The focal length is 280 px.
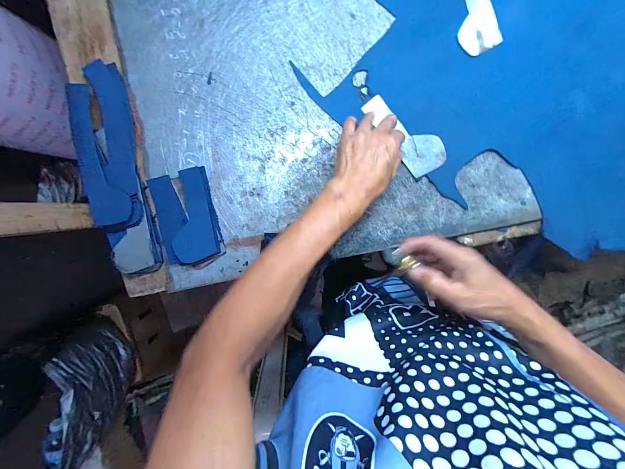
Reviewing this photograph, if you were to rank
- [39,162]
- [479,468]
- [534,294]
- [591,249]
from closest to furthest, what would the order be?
[479,468], [591,249], [39,162], [534,294]

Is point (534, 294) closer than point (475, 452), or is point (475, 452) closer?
point (475, 452)

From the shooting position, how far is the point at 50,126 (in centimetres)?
68.2

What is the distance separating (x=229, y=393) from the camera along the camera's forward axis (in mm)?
224

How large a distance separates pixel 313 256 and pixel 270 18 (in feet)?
1.229

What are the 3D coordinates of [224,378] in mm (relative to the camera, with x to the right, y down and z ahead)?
(-73, 118, 230)

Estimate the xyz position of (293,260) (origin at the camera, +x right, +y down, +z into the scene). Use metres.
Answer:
(-0.020, 0.027, 0.298)

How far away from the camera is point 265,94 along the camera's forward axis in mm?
432

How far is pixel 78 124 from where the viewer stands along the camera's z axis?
41.7 centimetres

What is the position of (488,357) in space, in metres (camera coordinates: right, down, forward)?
(0.182, 0.127, 0.291)

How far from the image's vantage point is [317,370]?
11.69 inches

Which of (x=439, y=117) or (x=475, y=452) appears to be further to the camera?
(x=439, y=117)

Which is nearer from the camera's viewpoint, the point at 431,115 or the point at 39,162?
the point at 431,115

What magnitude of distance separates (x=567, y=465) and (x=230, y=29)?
0.601 meters

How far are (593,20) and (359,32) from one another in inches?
13.19

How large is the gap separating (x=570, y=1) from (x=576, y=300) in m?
1.456

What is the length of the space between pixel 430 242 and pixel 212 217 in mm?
318

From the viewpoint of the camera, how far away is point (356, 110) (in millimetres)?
427

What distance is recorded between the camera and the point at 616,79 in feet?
1.329

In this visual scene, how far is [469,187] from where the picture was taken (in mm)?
427

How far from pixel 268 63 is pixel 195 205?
245mm

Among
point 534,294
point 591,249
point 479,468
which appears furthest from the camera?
point 534,294

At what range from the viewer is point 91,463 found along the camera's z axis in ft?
3.386
